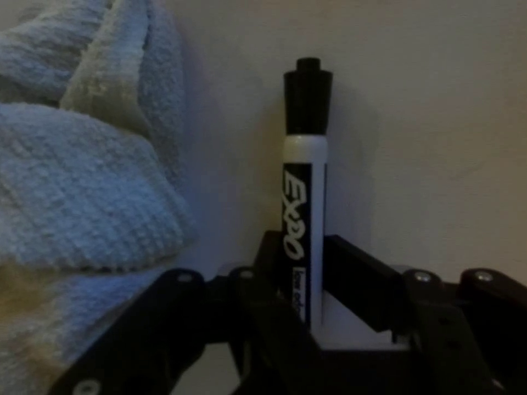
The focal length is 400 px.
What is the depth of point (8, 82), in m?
0.129
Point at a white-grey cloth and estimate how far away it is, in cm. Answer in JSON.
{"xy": [35, 225], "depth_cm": 11.4}
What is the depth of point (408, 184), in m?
0.161
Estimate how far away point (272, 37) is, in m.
0.161
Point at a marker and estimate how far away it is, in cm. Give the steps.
Position in the image: (308, 81)
Edge pixels: (282, 194), (324, 195)
Apparent size = sqrt((324 - 282)^2 + (195 - 194)^2) = 42 px
Physical size ≈ 1.5 cm
Depth = focal length * physical size / apparent size = 400 * 1.5 / 42 = 14.3 cm
